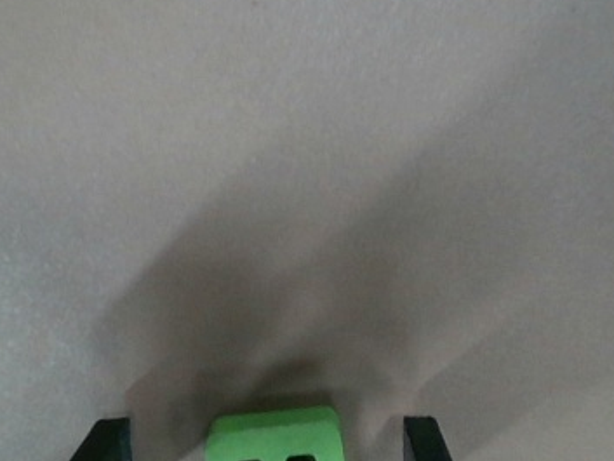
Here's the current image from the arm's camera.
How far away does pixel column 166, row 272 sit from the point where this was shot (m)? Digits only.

0.152

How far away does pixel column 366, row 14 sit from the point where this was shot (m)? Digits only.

0.140

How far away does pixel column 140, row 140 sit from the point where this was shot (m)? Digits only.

0.146

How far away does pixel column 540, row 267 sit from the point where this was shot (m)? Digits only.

0.151

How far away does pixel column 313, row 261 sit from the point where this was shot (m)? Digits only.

0.151

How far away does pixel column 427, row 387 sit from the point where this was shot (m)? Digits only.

0.158

